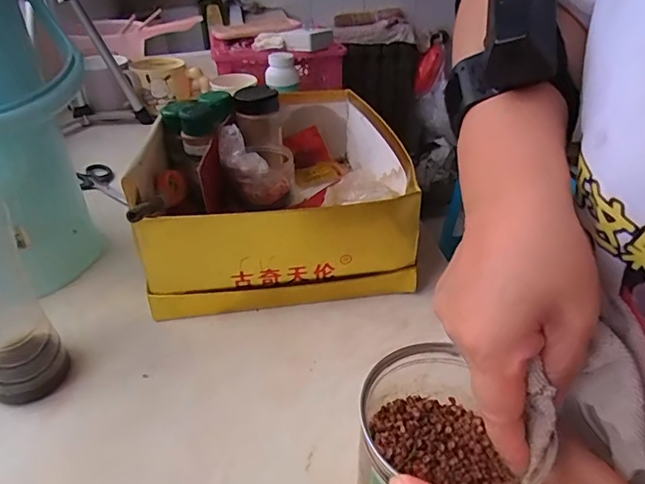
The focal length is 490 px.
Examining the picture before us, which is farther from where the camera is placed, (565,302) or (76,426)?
(76,426)

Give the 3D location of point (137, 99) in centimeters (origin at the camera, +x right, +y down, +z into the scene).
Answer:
(-31.2, -23.9, 82.0)

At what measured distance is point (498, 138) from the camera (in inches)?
10.17

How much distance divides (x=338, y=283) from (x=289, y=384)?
0.100 metres

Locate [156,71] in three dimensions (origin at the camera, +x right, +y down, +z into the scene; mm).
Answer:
(-278, -284, 814)

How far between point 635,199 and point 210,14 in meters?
1.589

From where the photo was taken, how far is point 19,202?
0.403 metres

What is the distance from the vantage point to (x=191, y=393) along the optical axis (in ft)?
1.210

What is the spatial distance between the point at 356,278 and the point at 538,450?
0.214 metres

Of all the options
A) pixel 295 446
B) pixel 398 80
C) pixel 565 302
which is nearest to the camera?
pixel 565 302

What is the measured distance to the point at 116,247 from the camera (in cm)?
50.6

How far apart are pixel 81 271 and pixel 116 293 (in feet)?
0.209

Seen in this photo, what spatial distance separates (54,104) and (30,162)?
0.201 feet

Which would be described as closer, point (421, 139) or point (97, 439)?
point (97, 439)

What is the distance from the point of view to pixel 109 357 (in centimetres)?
39.1

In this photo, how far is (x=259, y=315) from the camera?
43.7 cm

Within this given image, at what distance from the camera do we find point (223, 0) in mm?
1553

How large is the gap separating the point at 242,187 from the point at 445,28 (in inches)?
62.64

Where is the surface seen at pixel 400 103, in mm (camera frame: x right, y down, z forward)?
(317, -564, 1984)

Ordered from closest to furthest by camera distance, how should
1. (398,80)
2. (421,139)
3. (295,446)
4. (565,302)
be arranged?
(565,302) → (295,446) → (398,80) → (421,139)

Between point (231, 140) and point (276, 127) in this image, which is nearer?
point (231, 140)

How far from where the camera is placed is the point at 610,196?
0.753ft

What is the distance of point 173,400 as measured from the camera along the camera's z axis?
1.192 ft
